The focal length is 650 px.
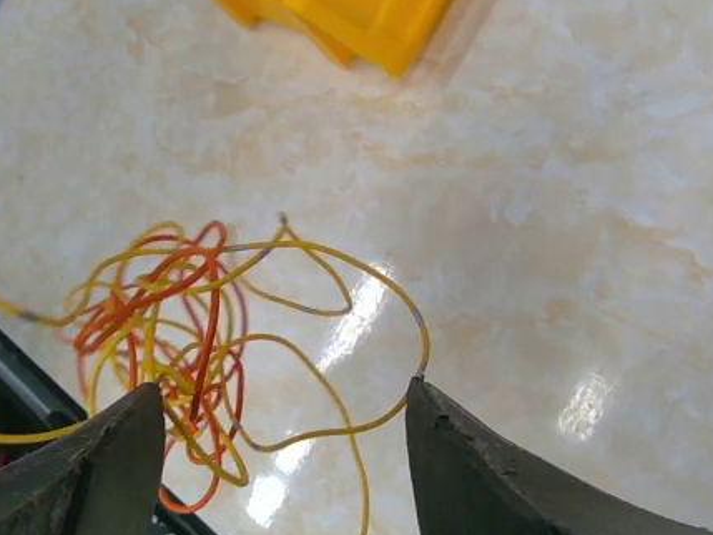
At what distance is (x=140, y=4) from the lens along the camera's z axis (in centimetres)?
51.3

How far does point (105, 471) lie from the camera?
3.70 inches

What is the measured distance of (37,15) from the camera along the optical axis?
0.576m

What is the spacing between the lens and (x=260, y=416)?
38.3 cm

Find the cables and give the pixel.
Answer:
(186, 333)

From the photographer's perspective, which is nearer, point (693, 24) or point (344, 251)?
point (693, 24)

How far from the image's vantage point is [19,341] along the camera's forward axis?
0.493 m

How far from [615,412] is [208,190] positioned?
11.17 inches

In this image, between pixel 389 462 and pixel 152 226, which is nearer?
pixel 389 462

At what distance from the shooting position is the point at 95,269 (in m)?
0.470

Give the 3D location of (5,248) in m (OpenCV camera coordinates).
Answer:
(-0.296, -0.017, 0.527)

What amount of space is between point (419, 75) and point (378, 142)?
44 millimetres

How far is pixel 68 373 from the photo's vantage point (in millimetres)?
462

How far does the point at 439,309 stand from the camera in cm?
35.0

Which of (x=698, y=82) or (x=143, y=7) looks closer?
(x=698, y=82)

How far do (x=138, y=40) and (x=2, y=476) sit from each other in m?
0.482

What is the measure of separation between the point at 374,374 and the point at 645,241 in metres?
0.149

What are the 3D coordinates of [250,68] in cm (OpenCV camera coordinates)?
(-7.3, -13.5, 44.7)
